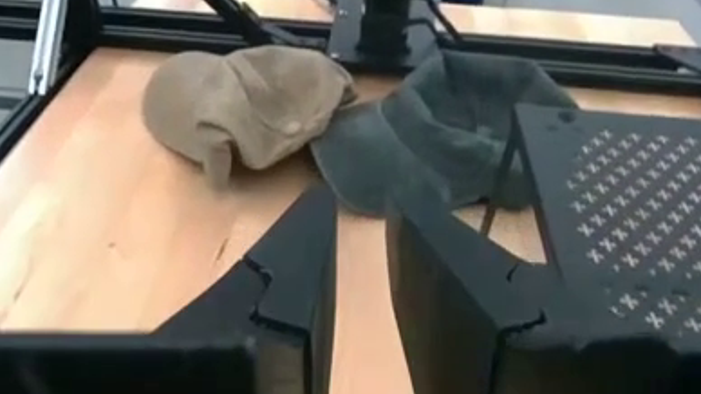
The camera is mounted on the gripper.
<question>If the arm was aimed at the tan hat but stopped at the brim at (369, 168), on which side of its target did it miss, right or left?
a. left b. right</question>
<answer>b</answer>
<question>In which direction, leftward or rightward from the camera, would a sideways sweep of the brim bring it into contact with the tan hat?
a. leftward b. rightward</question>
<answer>a</answer>
